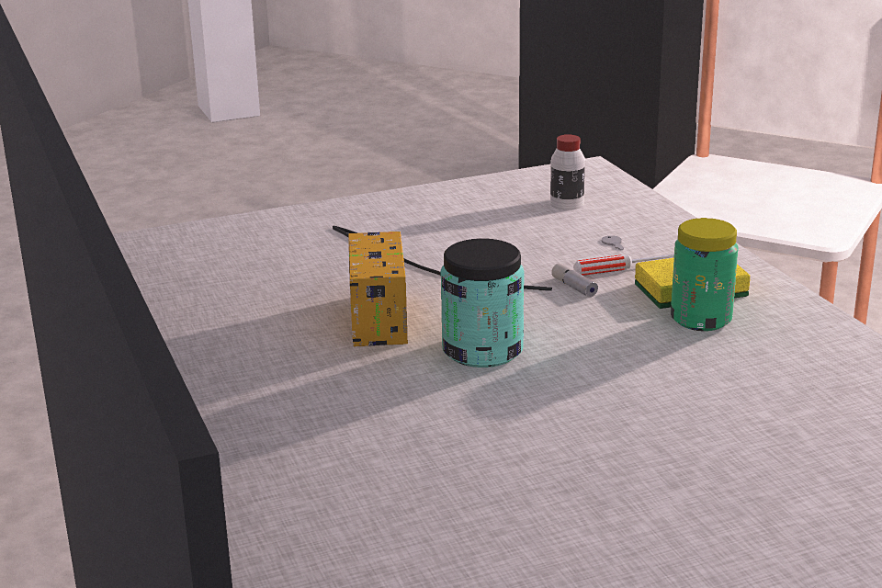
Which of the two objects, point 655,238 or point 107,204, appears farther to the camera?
point 107,204

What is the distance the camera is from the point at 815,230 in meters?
2.59

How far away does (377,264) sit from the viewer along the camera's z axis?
4.687 ft

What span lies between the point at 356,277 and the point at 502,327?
0.532 ft

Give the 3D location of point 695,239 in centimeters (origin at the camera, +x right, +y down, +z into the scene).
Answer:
(26.5, -5.7, 140.4)

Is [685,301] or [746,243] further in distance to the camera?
[746,243]

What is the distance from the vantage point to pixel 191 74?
5296mm

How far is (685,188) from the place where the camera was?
2.81 metres

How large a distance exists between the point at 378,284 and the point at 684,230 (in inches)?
12.84

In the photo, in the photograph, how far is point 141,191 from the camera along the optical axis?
415.3 centimetres

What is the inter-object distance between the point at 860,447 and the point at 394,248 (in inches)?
20.79

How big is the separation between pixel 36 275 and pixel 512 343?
1.748 ft

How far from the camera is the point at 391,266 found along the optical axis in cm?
142.2

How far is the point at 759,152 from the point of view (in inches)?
172.09

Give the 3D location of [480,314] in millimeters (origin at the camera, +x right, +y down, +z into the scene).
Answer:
(39, 21, 1350)

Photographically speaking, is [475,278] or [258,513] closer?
[258,513]

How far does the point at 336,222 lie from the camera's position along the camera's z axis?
1.75 metres
